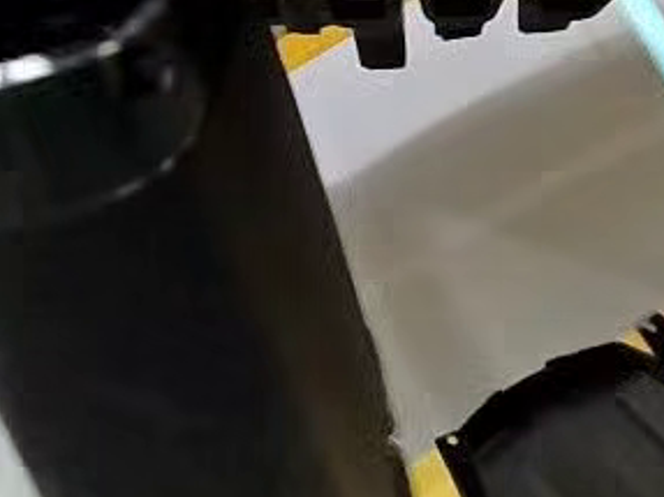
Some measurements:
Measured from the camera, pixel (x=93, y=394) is 6.7 cm away.
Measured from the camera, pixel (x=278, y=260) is 6.5 cm away.
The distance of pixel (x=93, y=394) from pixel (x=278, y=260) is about 2.0 cm.
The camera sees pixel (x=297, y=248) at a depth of 6.7 cm.
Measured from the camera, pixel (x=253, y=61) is 6.1 cm away.
